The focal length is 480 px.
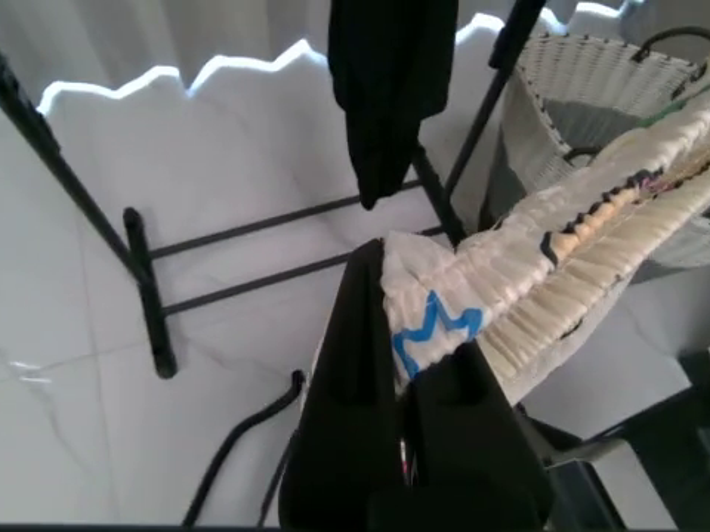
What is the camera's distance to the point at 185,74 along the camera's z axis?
1.263 meters

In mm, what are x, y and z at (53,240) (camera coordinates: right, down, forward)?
(-652, -55, 1017)

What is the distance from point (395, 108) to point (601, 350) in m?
0.794

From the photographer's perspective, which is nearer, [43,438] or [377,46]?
[377,46]

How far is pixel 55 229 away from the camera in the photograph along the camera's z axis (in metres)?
1.028

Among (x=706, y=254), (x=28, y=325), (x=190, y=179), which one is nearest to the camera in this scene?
(x=706, y=254)

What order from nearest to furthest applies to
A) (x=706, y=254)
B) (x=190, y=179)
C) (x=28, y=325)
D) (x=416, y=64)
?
(x=416, y=64) < (x=706, y=254) < (x=28, y=325) < (x=190, y=179)

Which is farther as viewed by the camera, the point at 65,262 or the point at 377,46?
the point at 65,262

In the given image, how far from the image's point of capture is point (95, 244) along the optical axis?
1028mm

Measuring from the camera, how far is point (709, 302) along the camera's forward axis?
3.829ft

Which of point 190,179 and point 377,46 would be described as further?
point 190,179

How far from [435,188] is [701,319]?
0.702 meters

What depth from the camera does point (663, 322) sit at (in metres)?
1.129

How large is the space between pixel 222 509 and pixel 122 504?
0.570 ft

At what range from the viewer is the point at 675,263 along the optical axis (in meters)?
0.821

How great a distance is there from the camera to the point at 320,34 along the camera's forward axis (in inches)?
52.71

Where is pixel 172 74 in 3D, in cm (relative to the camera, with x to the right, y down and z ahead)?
(-48.1, -50.4, 125.0)

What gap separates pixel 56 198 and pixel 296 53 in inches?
29.19

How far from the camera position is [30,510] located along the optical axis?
795mm

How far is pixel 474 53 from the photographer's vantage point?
1.466m

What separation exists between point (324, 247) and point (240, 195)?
23.9cm

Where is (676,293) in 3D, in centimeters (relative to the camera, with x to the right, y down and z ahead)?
(77.7, 6.7, 116.5)

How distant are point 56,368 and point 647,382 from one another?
123.2 cm
